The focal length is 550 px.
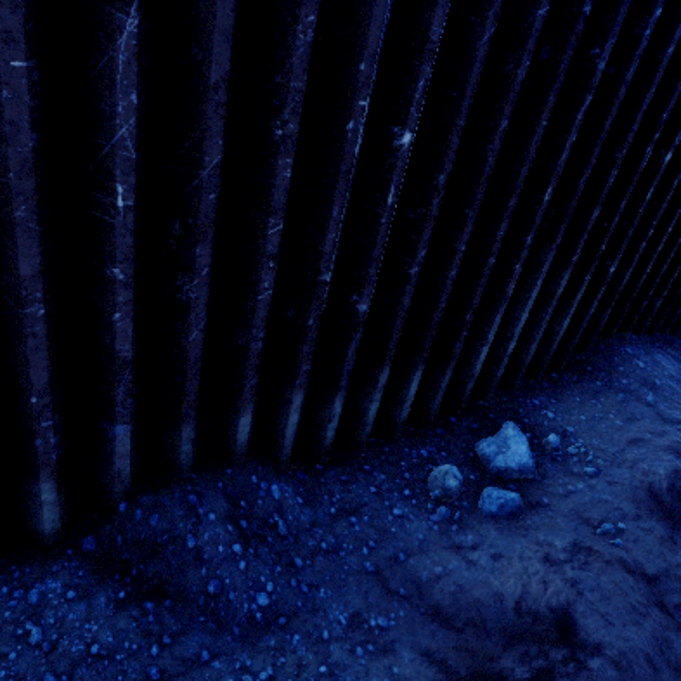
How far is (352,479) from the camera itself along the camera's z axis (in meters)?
5.34

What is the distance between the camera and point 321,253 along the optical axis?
4.04 meters

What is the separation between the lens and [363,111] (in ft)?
12.0

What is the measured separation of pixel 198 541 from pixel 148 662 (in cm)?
85

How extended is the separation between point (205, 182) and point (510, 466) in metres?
4.34

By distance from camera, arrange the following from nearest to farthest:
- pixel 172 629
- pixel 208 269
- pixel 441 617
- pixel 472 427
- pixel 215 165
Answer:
pixel 215 165
pixel 208 269
pixel 172 629
pixel 441 617
pixel 472 427

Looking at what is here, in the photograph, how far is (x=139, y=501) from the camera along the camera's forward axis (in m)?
3.95

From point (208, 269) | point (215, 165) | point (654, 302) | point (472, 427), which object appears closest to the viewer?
point (215, 165)

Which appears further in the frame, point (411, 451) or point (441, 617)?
point (411, 451)

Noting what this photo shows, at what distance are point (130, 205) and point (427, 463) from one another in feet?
13.2

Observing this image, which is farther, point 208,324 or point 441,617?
point 441,617

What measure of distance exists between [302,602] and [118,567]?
4.69ft

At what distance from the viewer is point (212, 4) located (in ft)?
9.14

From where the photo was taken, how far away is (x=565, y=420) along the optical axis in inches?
269

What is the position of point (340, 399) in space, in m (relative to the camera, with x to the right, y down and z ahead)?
(-0.02, 0.55, 5.04)

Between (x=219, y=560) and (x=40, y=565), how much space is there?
126 centimetres

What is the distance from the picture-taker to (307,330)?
4.33 meters

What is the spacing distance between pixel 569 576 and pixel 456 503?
111 centimetres

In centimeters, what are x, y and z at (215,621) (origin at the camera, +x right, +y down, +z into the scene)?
(-92, 206, 389)

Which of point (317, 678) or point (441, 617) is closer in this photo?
point (317, 678)

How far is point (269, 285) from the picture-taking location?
3867mm

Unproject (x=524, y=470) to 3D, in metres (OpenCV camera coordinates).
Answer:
(1.90, 1.38, 5.95)

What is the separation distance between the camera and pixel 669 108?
5.98 metres
